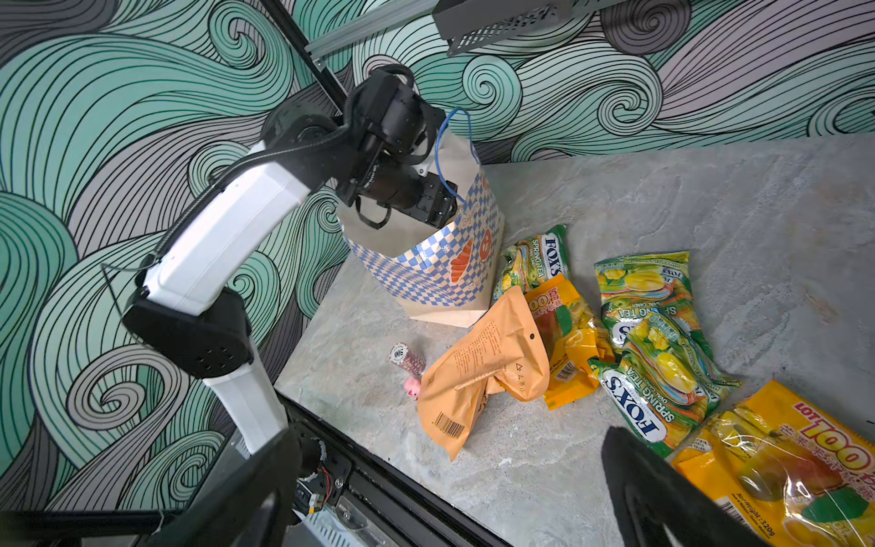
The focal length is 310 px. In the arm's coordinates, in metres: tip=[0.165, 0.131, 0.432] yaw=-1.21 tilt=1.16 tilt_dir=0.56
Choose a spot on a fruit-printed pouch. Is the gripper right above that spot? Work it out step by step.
Fruit-printed pouch: at (779, 464)
Where the gripper would land: (582, 499)
Gap right in the picture: about 0.203 m
Gap up in the picture: about 0.020 m
Picture right, in the arm's axes = (cos(yaw), sin(yaw)) = (cos(-1.21), sin(-1.21)) = (0.353, -0.936)
Picture up, in the arm's axes = (-sin(yaw), cos(yaw)) = (0.936, 0.353)
Move = gap right * picture right + gap up * picture up = 0.203 * (0.353, -0.936) + 0.020 * (0.936, 0.353) = (0.090, -0.183) m
New position = tip + move = (0.165, 0.131) + (0.090, -0.183) = (0.255, -0.052) m
Distance to move = sqrt(0.090^2 + (-0.183)^2) = 0.204 m
Lined up (within 0.02 m)? 0.204 >= 0.02, so no
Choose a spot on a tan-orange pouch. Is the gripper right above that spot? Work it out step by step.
Tan-orange pouch: at (499, 356)
Where the gripper would land: (582, 499)
Gap right in the picture: about -0.067 m
Gap up in the picture: about 0.163 m
Picture right, in the arm's axes = (cos(yaw), sin(yaw)) = (cos(-1.21), sin(-1.21)) = (0.353, -0.936)
Picture up, in the arm's axes = (-sin(yaw), cos(yaw)) = (0.936, 0.353)
Move = gap right * picture right + gap up * picture up = -0.067 * (0.353, -0.936) + 0.163 * (0.936, 0.353) = (0.129, 0.120) m
New position = tip + move = (0.165, 0.131) + (0.129, 0.120) = (0.294, 0.251) m
Distance to move = sqrt(0.129^2 + 0.120^2) = 0.176 m
Lined up (within 0.02 m)? 0.176 >= 0.02, so no
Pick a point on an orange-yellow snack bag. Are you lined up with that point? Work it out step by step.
Orange-yellow snack bag: at (572, 331)
Where the gripper would land: (582, 499)
Gap right in the picture: about 0.041 m (measured parallel to the ground, though from here the point appears left of the landing spot)
Gap up in the picture: about 0.190 m
Picture right, in the arm's axes = (cos(yaw), sin(yaw)) = (cos(-1.21), sin(-1.21)) = (0.353, -0.936)
Picture up, in the arm's axes = (-sin(yaw), cos(yaw)) = (0.936, 0.353)
Move = gap right * picture right + gap up * picture up = 0.041 * (0.353, -0.936) + 0.190 * (0.936, 0.353) = (0.192, 0.029) m
New position = tip + move = (0.165, 0.131) + (0.192, 0.029) = (0.357, 0.160) m
Distance to move = sqrt(0.192^2 + 0.029^2) = 0.194 m
Lined up (within 0.02 m)? 0.194 >= 0.02, so no
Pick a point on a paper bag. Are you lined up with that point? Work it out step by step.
Paper bag: at (433, 268)
Where the gripper would land: (582, 499)
Gap right in the picture: about -0.124 m
Gap up in the picture: about 0.260 m
Picture right, in the arm's axes = (cos(yaw), sin(yaw)) = (cos(-1.21), sin(-1.21)) = (0.353, -0.936)
Picture up, in the arm's axes = (-sin(yaw), cos(yaw)) = (0.936, 0.353)
Move = gap right * picture right + gap up * picture up = -0.124 * (0.353, -0.936) + 0.260 * (0.936, 0.353) = (0.200, 0.208) m
New position = tip + move = (0.165, 0.131) + (0.200, 0.208) = (0.365, 0.339) m
Distance to move = sqrt(0.200^2 + 0.208^2) = 0.289 m
Lined up (within 0.02 m)? 0.289 >= 0.02, so no
